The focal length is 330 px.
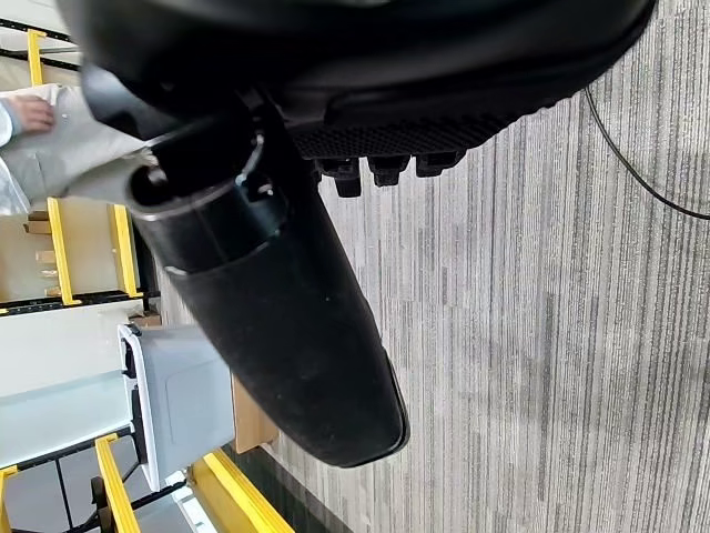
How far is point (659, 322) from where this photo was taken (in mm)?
521

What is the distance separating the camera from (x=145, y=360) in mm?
1114

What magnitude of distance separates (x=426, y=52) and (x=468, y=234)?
2.442 ft

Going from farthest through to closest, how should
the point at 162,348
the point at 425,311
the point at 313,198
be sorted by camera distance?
the point at 162,348, the point at 425,311, the point at 313,198

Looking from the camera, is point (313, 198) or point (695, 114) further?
point (695, 114)

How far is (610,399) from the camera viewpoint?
57.6 cm

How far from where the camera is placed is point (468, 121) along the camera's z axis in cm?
6.5

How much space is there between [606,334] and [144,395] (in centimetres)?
128.4

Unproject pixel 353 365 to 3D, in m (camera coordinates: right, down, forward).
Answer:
(0.000, 0.023, 0.085)

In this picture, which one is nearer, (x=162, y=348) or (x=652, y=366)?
(x=652, y=366)

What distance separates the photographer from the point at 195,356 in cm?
123.7

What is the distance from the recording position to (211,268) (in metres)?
0.067

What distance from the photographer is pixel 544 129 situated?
2.035 feet

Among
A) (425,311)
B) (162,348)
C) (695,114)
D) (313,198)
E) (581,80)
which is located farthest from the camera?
(162,348)

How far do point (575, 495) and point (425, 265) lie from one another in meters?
0.541

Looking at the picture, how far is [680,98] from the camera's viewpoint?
1.573 ft

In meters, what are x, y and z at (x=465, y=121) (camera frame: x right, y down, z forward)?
(0.021, -0.030, 0.065)

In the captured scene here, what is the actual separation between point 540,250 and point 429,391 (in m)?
0.442

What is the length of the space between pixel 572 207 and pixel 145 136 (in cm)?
69.0

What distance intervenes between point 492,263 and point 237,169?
724 mm

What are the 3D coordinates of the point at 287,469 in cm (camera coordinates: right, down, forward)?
(-29.3, 84.7, 148.4)

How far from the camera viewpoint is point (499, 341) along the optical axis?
2.349 ft

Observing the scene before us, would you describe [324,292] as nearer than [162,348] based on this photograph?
Yes
